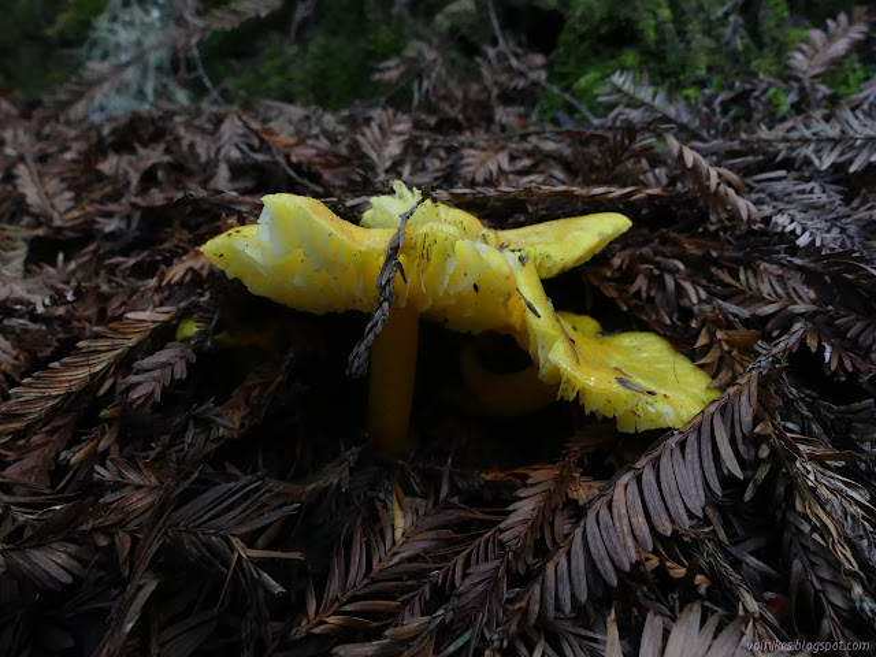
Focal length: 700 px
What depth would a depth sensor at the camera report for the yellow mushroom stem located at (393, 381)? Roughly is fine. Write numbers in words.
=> eleven centimetres
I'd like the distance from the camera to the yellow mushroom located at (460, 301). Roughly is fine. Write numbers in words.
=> ten centimetres
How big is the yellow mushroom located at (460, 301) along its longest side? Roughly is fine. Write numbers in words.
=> eight centimetres
